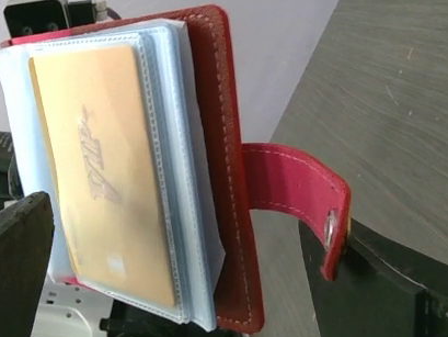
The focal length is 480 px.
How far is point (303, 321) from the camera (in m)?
0.431
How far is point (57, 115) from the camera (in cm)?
16.4
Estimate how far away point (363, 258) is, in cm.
9.7
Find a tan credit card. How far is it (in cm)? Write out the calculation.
Pixel: (84, 80)
Edges: (80, 50), (130, 296)
Size in pixels = √((130 - 80)² + (296 - 50)²) = 251 px
Physical size ≈ 8.2 cm
Distance from the camera = focal length · physical size / size in pixels = 480 · 8.2 / 251 = 15.7 cm
